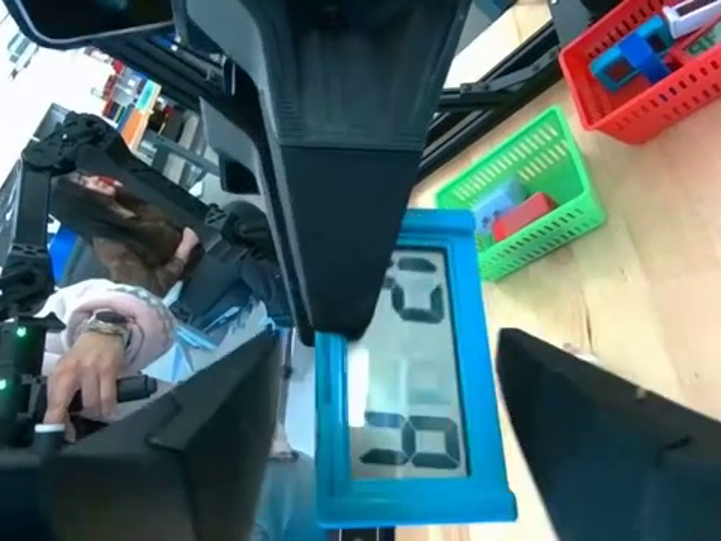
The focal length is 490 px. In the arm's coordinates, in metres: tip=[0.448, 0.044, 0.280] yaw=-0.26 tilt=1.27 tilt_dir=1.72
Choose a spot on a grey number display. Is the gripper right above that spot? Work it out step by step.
Grey number display: at (415, 377)
Where the gripper would land: (396, 350)
Error right in the picture ~ 0.006 m
Error up in the picture ~ -0.010 m
Picture right, in the arm's axes = (cos(yaw), sin(yaw)) = (cos(-0.26), sin(-0.26)) = (0.966, -0.257)
Picture up, in the arm's axes = (-sin(yaw), cos(yaw)) = (0.257, 0.966)
Move = error right * picture right + error up * picture up = 0.006 * (0.966, -0.257) + (-0.010) * (0.257, 0.966) = (0.003, -0.011) m
Target = tip + move = (0.448, 0.044) + (0.003, -0.011) = (0.451, 0.033) m
Distance to move = sqrt(0.003**2 + (-0.011)**2) = 0.011 m
Lined up (within 0.02 m)? 0.011 < 0.02, so yes
